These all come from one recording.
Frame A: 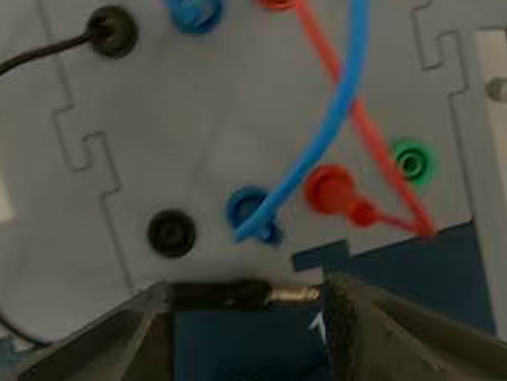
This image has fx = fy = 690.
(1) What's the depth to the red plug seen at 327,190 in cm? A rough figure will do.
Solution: 19
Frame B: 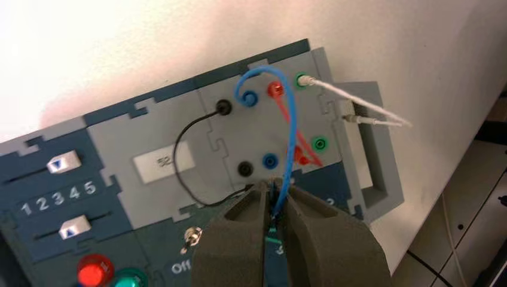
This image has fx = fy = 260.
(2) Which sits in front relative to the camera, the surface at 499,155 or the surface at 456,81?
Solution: surface at 456,81
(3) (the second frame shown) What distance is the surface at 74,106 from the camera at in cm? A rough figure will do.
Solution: 30
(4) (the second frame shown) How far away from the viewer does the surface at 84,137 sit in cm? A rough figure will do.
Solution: 22
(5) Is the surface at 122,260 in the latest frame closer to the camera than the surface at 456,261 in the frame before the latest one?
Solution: No
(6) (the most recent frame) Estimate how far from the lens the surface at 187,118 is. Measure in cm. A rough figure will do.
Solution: 22
